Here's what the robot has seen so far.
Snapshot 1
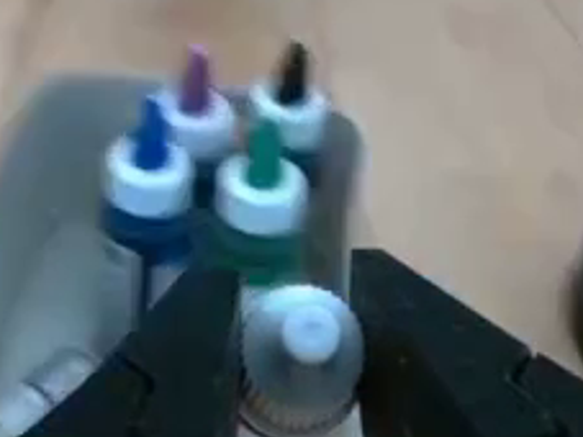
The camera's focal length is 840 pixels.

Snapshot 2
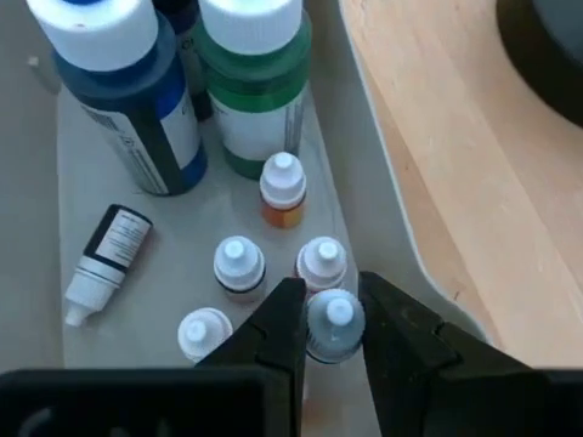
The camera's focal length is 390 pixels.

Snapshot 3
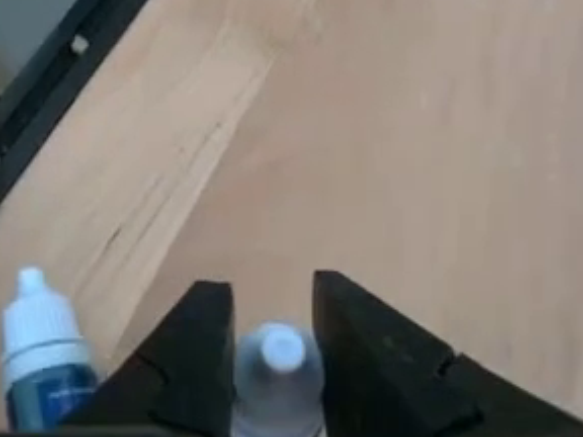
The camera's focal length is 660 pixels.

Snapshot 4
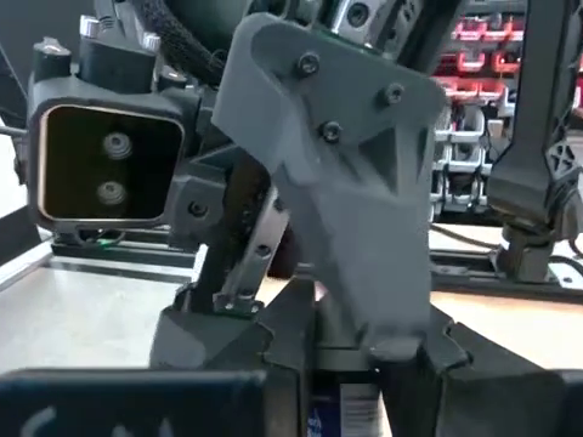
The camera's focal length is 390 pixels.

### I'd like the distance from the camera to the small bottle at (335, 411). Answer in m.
0.083 m from the camera.

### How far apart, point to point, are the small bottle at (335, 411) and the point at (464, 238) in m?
I'd say 0.503 m.

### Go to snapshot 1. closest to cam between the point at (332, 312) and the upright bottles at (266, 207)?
The point at (332, 312) is closest.

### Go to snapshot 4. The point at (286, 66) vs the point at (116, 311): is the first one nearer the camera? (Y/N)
Y

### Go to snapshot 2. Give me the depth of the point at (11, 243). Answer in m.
It's about 0.140 m away.

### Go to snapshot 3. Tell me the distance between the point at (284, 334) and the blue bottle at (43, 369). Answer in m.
Roughly 0.052 m.

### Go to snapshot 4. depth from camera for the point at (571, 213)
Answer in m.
Looks like 0.403 m.

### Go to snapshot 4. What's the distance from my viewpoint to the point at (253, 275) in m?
Roughly 0.149 m from the viewpoint.

